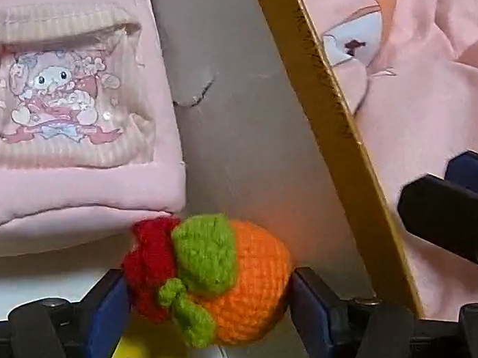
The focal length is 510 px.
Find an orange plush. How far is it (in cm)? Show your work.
Position in the image: (215, 274)
Edges: (204, 215), (212, 343)
Size in pixels = √((212 − 204)² + (343 − 215)²) = 128 px
Actual size ≈ 3.6 cm
Distance = focal length × actual size ÷ size in pixels = 510 × 3.6 ÷ 128 = 14.3 cm
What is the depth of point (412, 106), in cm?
24.2
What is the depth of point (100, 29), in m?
0.162
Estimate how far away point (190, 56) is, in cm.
18.2
